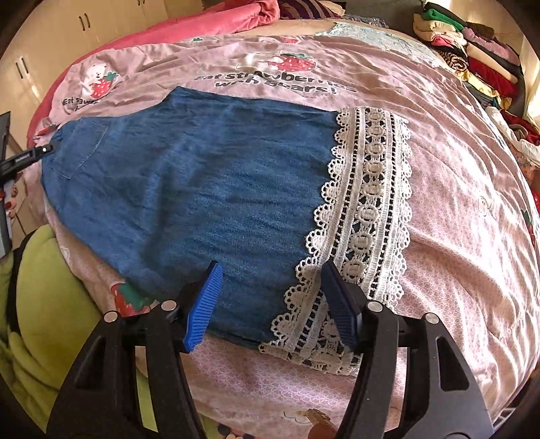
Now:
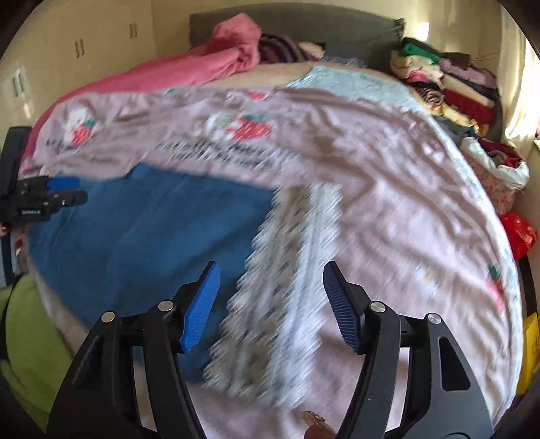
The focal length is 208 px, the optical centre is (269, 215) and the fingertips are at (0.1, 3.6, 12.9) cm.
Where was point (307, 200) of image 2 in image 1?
[380, 116]
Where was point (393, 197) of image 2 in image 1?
[442, 128]
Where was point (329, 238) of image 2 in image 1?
[407, 153]
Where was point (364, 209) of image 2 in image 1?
[422, 132]
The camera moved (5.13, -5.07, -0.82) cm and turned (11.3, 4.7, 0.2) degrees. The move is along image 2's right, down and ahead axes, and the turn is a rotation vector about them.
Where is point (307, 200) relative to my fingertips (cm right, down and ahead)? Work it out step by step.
Same point in image 1: (380, 116)
Lens distortion: too large to triangulate
Estimated depth ≈ 19.2 cm
Right of the camera = (x - centre x) × depth / focal length = (307 - 269) × 19.2 / 208 = 3.5 cm
Down from the camera = (y - centre y) × depth / focal length = (200 - 215) × 19.2 / 208 = -1.4 cm
Offset = (right, down, depth) - fingertips = (3.5, -1.4, 19.2) - (0.1, 3.6, 12.9) = (3.4, -5.0, 6.3) cm
Between the fingers? no
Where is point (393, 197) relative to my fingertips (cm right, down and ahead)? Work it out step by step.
Same point in image 1: (442, 128)
Lens distortion: too large to triangulate
Estimated depth ≈ 22.3 cm
Right of the camera ≈ 15.3 cm
Down from the camera ≈ -2.2 cm
Offset = (right, down, depth) - fingertips = (15.3, -2.2, 22.3) - (0.1, 3.6, 12.9) = (15.2, -5.8, 9.4) cm
Between the fingers? no
